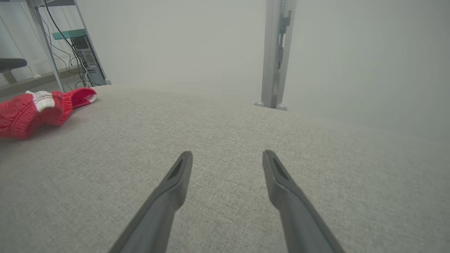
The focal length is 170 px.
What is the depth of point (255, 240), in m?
0.109
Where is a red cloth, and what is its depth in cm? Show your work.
Pixel: (43, 107)
Edges: (39, 91), (52, 125)
Apparent size = √((52 − 39)² + (125 − 91)²) = 36 px
Real size ≈ 4.8 cm
Distance = focal length × real size ÷ apparent size = 170 × 4.8 ÷ 36 = 22.7 cm
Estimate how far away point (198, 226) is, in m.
0.118
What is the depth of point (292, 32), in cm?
46.7
